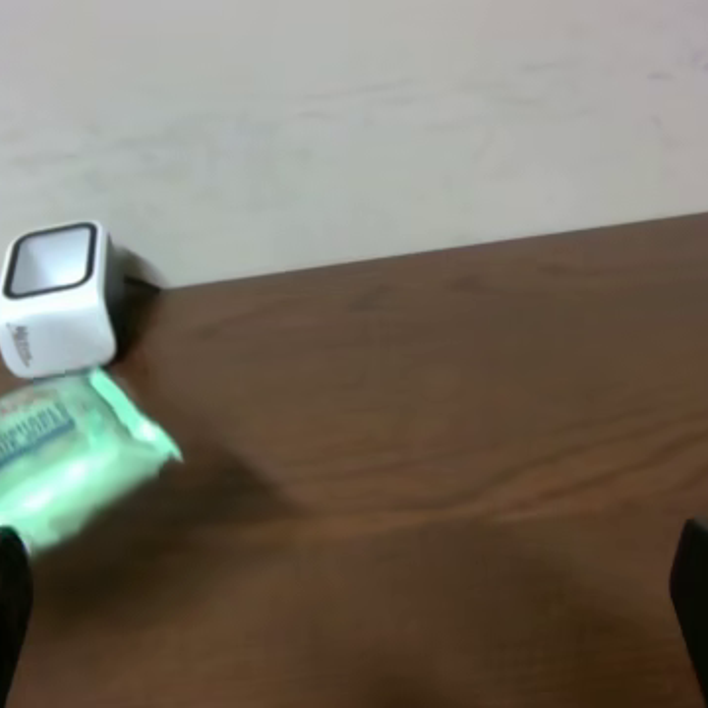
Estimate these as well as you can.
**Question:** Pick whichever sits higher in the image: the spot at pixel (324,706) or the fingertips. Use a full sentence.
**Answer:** The fingertips are higher in the image.

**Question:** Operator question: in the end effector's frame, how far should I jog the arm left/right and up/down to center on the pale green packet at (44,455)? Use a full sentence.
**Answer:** Aligning the claw with the pale green packet at (44,455) in the end effector's frame takes 10.5 cm to the left and 5.5 cm down.

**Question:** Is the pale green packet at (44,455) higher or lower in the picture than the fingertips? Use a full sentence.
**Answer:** In the picture, the pale green packet at (44,455) appears higher than the fingertips.

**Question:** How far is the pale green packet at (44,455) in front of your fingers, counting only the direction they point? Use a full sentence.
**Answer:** Ignoring sideways offset, the pale green packet at (44,455) is ahead of the fingertips along the gripper's pointing direction by 11.6 cm.

